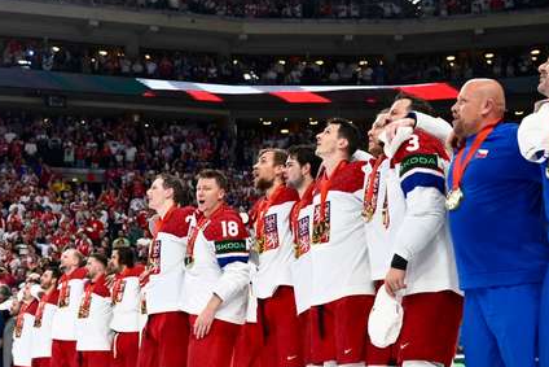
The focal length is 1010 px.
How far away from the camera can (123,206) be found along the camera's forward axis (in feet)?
93.5

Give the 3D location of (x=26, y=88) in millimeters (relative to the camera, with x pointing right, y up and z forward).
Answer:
(-8223, 3133, 33000)

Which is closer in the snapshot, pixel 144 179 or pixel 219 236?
pixel 219 236

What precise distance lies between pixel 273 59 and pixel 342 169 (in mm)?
32428

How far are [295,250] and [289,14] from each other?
30.8 m

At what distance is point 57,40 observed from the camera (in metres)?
36.4

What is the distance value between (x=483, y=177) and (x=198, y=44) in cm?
3364

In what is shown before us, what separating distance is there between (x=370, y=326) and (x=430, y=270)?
1.53 ft

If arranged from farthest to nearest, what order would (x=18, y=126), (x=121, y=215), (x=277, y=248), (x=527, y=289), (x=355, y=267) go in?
(x=18, y=126) → (x=121, y=215) → (x=277, y=248) → (x=355, y=267) → (x=527, y=289)

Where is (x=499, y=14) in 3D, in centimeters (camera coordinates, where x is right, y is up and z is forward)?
(776, 583, 3503)

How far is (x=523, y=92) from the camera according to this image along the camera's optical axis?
34.6 metres

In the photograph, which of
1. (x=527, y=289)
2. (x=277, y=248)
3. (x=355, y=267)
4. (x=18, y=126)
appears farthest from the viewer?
(x=18, y=126)

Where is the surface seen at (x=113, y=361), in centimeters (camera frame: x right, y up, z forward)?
(-173, -190, 1081)

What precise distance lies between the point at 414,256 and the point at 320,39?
33.3 m

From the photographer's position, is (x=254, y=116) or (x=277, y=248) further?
(x=254, y=116)

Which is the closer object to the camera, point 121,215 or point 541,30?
point 121,215

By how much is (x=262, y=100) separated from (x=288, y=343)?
29341 millimetres

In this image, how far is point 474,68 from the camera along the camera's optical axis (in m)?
36.5

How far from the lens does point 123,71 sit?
3508 centimetres

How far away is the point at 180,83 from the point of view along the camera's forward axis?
34680 mm

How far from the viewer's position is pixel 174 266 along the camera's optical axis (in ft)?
24.6

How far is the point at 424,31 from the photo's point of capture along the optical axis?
36221mm

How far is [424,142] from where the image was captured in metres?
5.67
